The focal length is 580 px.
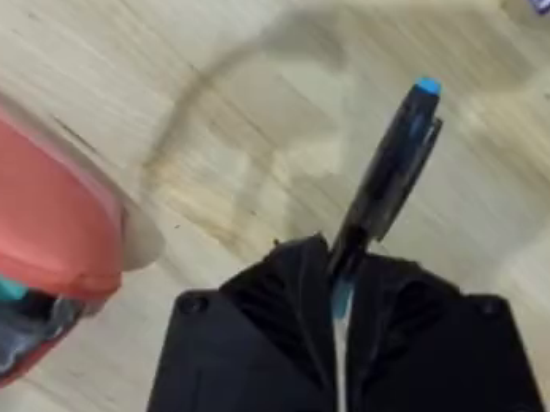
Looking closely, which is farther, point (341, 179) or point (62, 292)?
point (341, 179)

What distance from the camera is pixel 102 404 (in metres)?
0.349

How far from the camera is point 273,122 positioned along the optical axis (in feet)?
0.998

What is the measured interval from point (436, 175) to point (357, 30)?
87 mm

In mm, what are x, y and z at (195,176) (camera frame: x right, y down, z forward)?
(-41, -15, 313)

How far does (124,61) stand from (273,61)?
0.240 feet

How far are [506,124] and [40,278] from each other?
23.5 centimetres

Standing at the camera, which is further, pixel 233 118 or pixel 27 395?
pixel 27 395

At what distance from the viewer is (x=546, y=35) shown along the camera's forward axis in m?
0.288

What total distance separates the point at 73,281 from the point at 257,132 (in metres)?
0.118

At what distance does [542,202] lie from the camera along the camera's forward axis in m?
0.312

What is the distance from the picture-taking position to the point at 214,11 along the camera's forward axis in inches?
11.45

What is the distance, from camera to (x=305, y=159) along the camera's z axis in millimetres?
309

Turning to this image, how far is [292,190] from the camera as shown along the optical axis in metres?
0.313

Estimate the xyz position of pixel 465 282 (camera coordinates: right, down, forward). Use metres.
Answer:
(0.110, 0.044, 0.325)

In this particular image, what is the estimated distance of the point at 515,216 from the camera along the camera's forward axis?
0.314 meters

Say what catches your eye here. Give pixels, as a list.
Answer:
- black pen (390,175)

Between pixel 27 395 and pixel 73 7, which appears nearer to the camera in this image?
pixel 73 7
